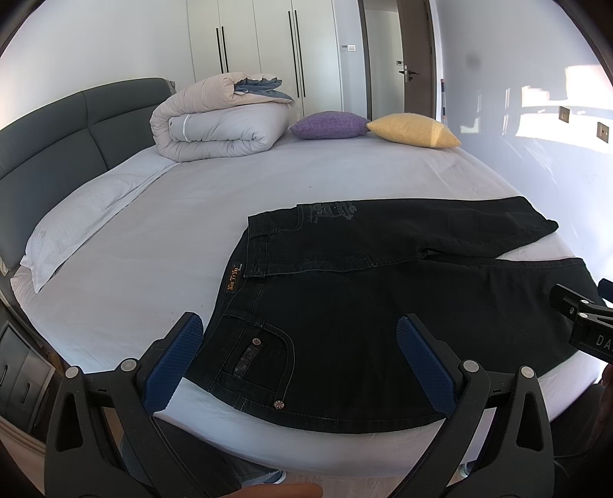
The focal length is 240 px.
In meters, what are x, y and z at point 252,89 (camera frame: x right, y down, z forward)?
(-0.286, -0.864, 1.073)

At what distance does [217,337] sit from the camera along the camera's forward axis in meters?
0.234

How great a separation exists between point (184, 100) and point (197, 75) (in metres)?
2.018

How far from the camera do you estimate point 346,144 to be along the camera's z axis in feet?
3.056

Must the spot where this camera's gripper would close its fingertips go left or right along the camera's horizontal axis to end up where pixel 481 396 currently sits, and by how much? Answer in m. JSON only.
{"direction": "right", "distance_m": 0.055}

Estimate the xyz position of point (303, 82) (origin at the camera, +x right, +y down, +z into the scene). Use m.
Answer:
(-0.008, -1.780, 2.121)

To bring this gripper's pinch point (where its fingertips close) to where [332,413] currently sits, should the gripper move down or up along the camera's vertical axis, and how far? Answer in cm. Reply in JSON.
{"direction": "down", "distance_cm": 11.1}

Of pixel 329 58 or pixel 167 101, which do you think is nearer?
pixel 167 101

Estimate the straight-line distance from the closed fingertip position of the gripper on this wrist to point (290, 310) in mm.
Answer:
137

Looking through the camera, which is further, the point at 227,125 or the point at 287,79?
the point at 287,79

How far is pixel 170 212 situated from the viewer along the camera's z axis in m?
0.571

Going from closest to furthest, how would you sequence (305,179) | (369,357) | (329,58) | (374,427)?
(374,427), (369,357), (305,179), (329,58)

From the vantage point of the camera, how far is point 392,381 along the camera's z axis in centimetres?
18.4

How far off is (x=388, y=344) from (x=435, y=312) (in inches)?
2.87

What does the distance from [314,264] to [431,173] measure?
20.01 inches

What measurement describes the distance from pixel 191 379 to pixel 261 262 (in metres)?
0.185

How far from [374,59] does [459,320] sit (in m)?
3.285

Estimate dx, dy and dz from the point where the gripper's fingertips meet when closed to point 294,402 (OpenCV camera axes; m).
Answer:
(-0.009, 0.106, 0.049)

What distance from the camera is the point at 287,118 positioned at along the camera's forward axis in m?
1.108

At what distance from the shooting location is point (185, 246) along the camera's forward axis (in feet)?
1.416

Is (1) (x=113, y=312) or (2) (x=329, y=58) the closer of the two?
(1) (x=113, y=312)

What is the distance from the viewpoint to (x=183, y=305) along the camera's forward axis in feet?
1.009

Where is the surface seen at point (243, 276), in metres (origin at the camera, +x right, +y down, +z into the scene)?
(-0.083, 0.040, 0.313)

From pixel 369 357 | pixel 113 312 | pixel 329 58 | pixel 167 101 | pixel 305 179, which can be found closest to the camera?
pixel 369 357

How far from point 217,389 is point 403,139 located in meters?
0.996

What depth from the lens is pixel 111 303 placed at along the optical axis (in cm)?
31.2

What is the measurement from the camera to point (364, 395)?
17.9cm
